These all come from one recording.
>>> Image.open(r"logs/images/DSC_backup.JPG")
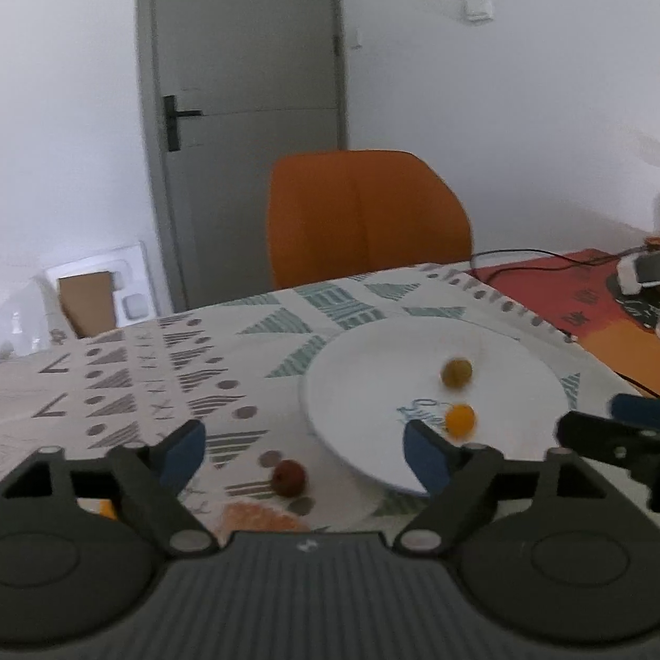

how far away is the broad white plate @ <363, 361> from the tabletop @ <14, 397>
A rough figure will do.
37 cm
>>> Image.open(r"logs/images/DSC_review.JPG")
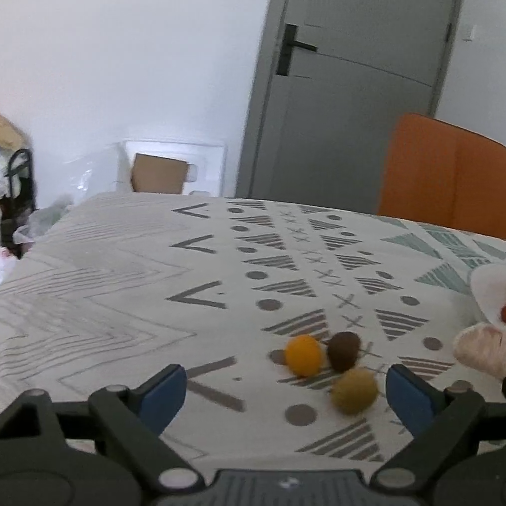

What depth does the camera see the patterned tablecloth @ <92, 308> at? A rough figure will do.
24 cm
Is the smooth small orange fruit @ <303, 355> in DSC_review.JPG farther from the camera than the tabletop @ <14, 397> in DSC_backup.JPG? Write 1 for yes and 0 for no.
0
